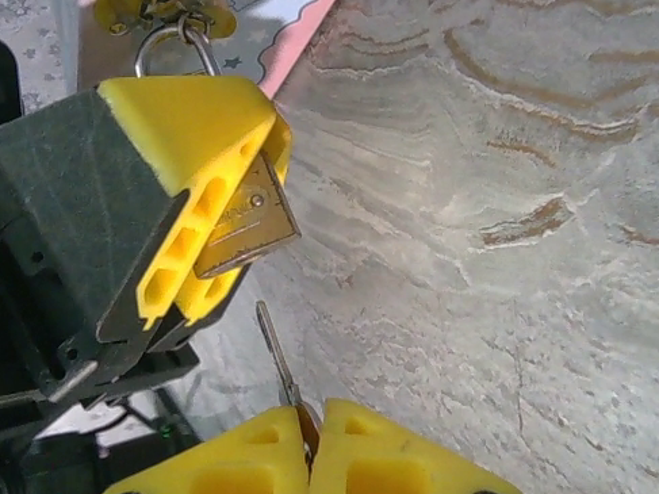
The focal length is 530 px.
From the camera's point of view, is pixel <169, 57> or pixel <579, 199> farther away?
pixel <169, 57>
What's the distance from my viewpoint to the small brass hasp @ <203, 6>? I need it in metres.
0.140
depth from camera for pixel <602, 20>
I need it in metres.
0.094
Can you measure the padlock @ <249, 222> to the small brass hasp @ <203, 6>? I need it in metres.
0.061
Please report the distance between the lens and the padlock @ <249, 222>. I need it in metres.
0.136
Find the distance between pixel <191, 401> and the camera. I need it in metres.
0.434
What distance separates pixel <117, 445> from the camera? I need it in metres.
0.447
